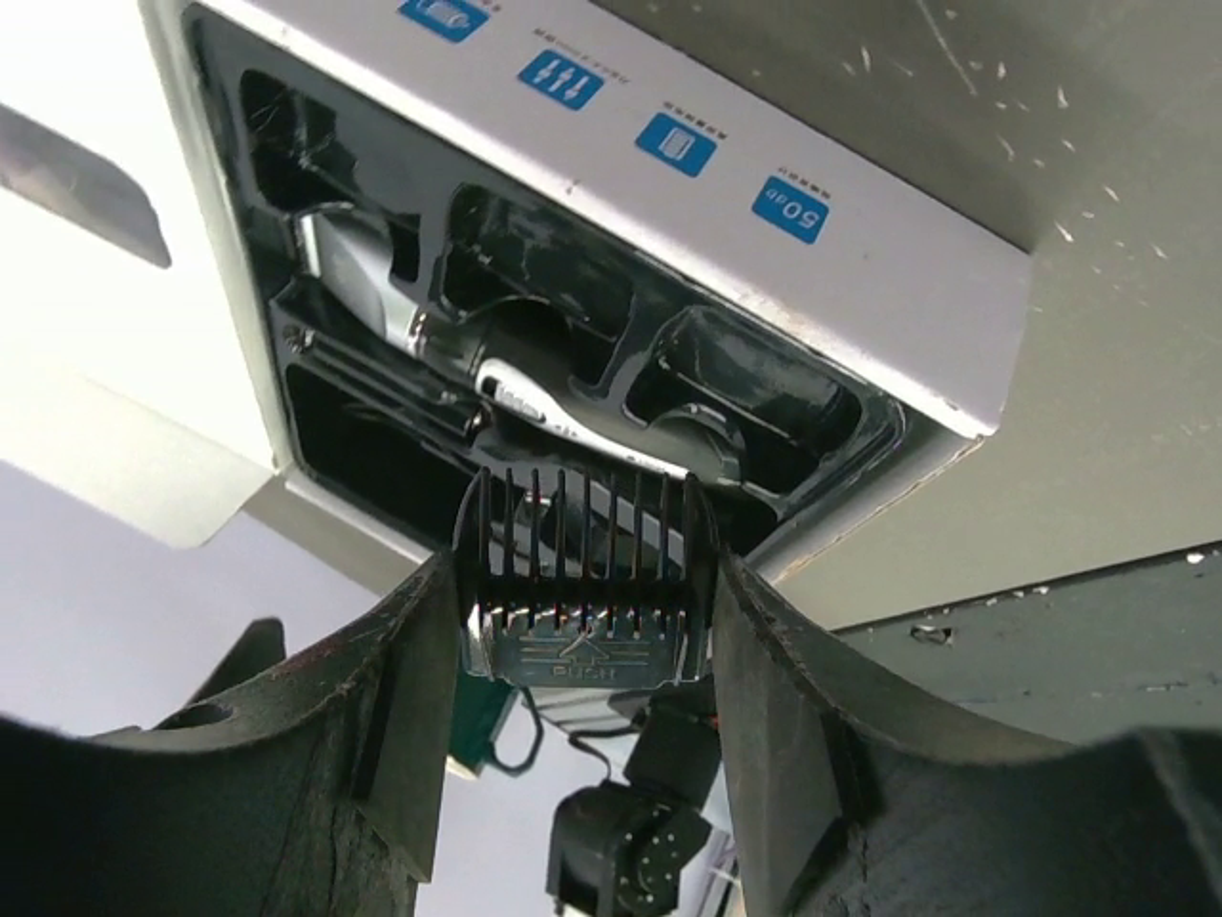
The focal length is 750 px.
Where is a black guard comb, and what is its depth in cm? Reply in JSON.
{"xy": [617, 619], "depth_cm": 14.3}
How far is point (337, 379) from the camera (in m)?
0.288
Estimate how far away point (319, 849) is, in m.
0.065
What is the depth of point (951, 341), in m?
0.157
